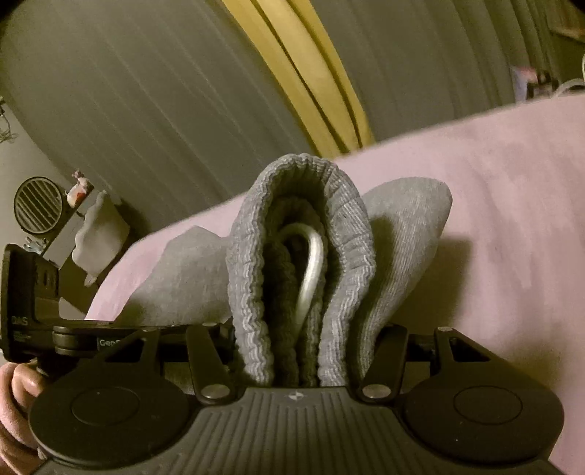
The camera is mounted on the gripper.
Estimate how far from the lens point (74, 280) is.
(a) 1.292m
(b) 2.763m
a

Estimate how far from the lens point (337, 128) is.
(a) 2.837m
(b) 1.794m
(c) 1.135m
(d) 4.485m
c

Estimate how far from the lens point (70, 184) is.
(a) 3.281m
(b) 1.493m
b

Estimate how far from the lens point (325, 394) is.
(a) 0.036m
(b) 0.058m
b

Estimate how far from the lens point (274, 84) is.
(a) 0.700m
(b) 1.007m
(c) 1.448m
b

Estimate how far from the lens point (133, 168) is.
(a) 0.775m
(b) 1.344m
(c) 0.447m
b

